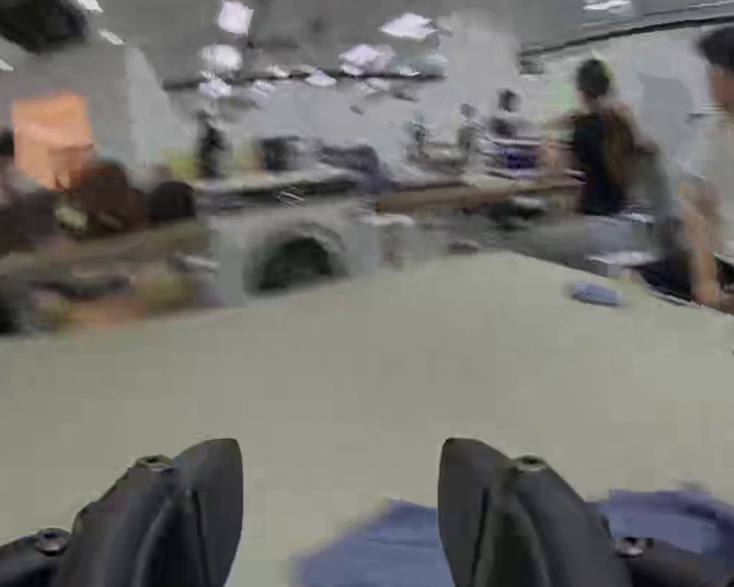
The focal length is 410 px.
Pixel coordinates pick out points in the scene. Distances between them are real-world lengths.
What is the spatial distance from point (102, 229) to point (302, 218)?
0.691m

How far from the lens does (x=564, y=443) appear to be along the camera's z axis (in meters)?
0.448

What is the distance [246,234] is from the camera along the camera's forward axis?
1.352m

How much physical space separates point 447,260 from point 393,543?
3.380 feet

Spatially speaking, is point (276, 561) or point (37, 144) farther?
point (37, 144)

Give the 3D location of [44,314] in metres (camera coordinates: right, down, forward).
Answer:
(-1.410, 0.119, 1.428)

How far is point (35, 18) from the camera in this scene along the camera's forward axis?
3.023 m

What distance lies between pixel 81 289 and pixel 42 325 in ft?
1.227

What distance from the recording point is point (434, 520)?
0.358 m

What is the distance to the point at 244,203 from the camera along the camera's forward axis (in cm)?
132.5

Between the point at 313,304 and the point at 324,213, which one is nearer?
the point at 313,304

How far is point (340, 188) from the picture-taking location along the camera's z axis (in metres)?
1.449

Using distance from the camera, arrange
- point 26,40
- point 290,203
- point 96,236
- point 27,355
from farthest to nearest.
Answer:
point 26,40 > point 290,203 > point 96,236 > point 27,355

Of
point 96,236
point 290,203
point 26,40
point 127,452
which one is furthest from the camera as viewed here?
point 26,40

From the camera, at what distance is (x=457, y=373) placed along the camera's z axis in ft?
2.089

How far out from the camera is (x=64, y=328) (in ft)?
4.168

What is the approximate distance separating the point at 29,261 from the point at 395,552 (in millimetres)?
1386

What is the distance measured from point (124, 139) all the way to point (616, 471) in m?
6.415

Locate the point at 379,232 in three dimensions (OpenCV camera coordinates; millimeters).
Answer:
(50, -238, 1589)

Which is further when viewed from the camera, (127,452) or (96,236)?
(96,236)

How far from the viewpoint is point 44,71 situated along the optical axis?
13.207 feet

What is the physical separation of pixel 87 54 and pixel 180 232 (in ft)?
18.306

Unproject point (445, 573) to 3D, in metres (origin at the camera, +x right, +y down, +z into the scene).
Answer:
(0.071, 0.242, 0.299)
